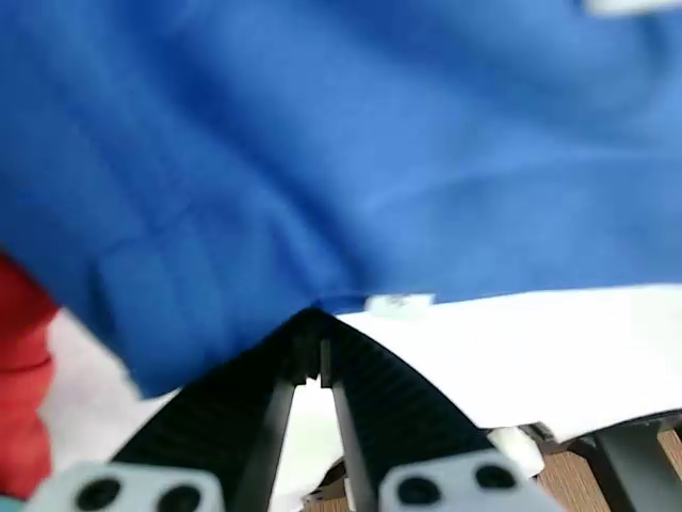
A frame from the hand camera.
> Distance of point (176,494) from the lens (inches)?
2.8 inches
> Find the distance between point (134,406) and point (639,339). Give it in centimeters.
19.5 centimeters
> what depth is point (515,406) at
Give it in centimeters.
23.0 centimeters
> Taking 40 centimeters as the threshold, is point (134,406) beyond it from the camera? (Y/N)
N
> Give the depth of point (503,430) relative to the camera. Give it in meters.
0.249 meters
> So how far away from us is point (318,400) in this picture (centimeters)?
18.4 centimeters
